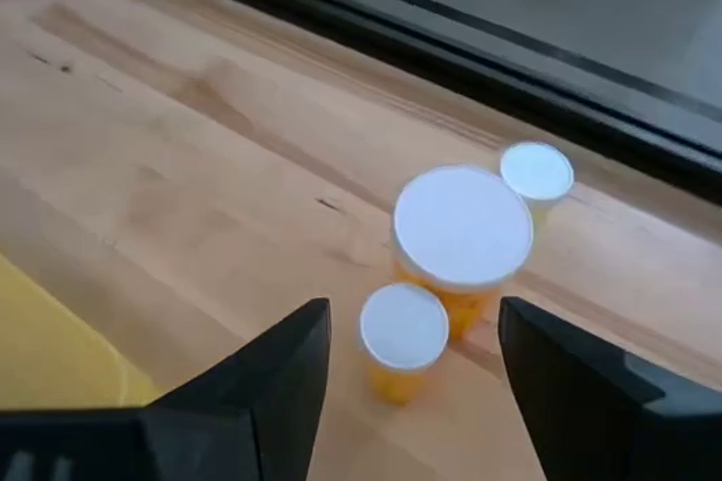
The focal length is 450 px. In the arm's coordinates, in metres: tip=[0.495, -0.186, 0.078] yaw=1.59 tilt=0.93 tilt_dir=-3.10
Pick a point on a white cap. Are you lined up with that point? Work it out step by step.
White cap: at (404, 321)
Spot straight below the gripper: (419, 346)
Gap right in the image ≈ -0.004 m
Gap up in the image ≈ 0.007 m
Image right, in the arm's axes = (cos(yaw), sin(yaw)) = (cos(1.59), sin(1.59)) = (-0.019, 1.000)
Image up, in the arm's axes = (-sin(yaw), cos(yaw)) = (-1.000, -0.019)
Move = gap right × image right + gap up × image up = -0.004 × (-0.019, 1.000) + 0.007 × (-1.000, -0.019) = (-0.007, -0.004) m
Target = tip + move = (0.495, -0.186) + (-0.007, -0.004) = (0.488, -0.190) m
Distance to move = √((-0.007)² + (-0.004)²) = 0.008 m
Lined up (within 0.02 m)? 0.008 < 0.02, so yes
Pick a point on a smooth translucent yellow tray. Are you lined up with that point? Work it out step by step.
Smooth translucent yellow tray: at (21, 356)
Spot straight below the gripper: (419, 346)
Gap right in the image ≈ -0.163 m
Gap up in the image ≈ 0.014 m (measured in the arm's xy plane; from this camera angle, the point appears below the landing spot)
Image right, in the arm's axes = (cos(yaw), sin(yaw)) = (cos(1.59), sin(1.59)) = (-0.019, 1.000)
Image up, in the arm's axes = (-sin(yaw), cos(yaw)) = (-1.000, -0.019)
Move = gap right × image right + gap up × image up = -0.163 × (-0.019, 1.000) + 0.014 × (-1.000, -0.019) = (-0.011, -0.163) m
Target = tip + move = (0.495, -0.186) + (-0.011, -0.163) = (0.484, -0.349) m
Distance to move = √((-0.011)² + (-0.163)²) = 0.163 m
Lined up (within 0.02 m)? 0.163 ≥ 0.02, so no
